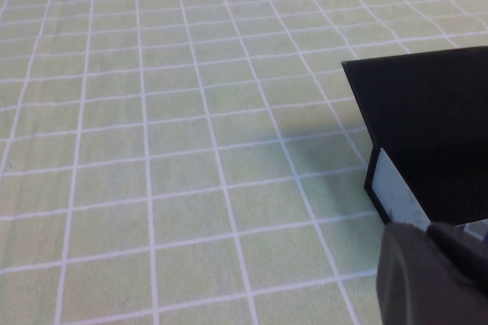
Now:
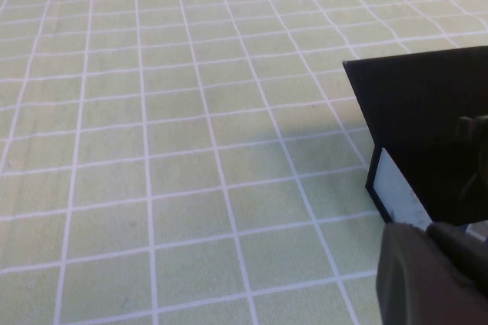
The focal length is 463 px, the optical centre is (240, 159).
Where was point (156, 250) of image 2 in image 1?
[156, 250]
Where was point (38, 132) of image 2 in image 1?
[39, 132]
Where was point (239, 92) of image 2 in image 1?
[239, 92]
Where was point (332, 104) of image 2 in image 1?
[332, 104]
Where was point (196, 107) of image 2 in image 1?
[196, 108]
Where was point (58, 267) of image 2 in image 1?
[59, 267]
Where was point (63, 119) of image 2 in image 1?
[64, 119]
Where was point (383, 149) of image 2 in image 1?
[382, 149]
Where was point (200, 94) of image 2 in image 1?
[200, 95]
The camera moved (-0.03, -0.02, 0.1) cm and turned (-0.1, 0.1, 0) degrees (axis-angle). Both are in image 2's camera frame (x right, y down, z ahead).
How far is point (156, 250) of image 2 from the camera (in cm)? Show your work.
In image 1: (156, 250)
Lens distortion: small
Without the rotation = (156, 250) rotated by (0.1, -0.1, 0) degrees = (155, 249)
Disparity in x = 155 - 156 = -1 px, too small to triangulate
Estimated depth ≈ 27.1 cm
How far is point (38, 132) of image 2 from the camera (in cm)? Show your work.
In image 1: (39, 132)
Lens distortion: small
Without the rotation = (39, 132) rotated by (0.1, -0.1, 0) degrees = (38, 131)
Disparity in y = 131 - 132 = -1 px, too small to triangulate
Estimated depth ≈ 35.5 cm
